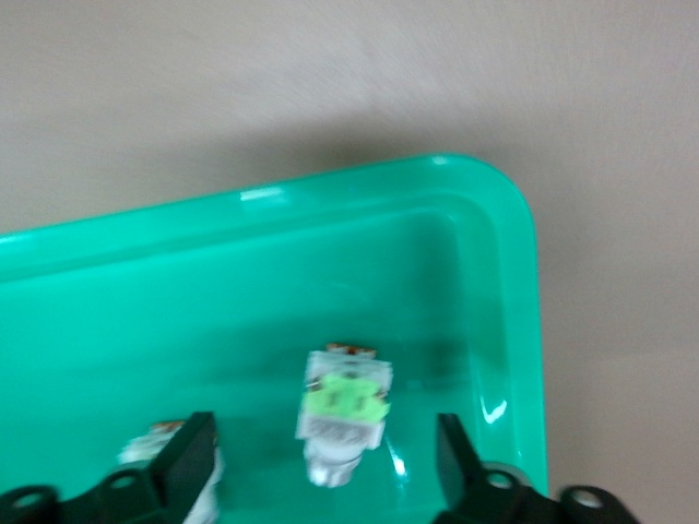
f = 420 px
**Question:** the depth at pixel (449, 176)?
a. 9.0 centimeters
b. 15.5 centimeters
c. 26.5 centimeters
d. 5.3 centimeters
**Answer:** b. 15.5 centimeters

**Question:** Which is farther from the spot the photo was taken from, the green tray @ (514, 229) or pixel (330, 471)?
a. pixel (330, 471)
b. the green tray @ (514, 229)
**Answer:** a. pixel (330, 471)

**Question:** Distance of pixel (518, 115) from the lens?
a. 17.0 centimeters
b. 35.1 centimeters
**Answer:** a. 17.0 centimeters

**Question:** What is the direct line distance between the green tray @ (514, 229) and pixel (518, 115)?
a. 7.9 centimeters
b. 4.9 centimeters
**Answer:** b. 4.9 centimeters

